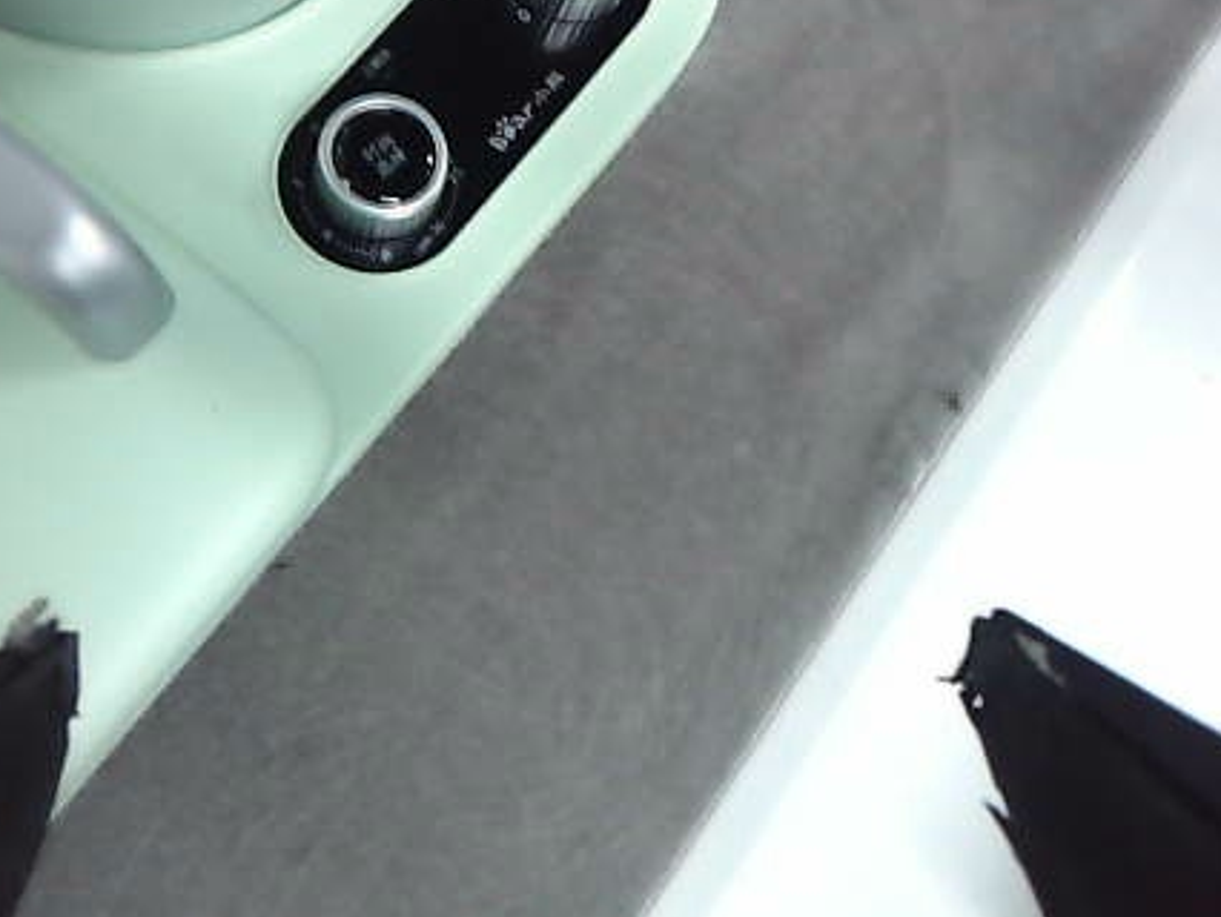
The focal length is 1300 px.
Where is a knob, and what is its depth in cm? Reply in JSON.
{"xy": [379, 159], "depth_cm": 32.6}
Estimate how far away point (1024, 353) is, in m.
0.429
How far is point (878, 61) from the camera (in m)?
0.442
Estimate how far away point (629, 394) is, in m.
0.401
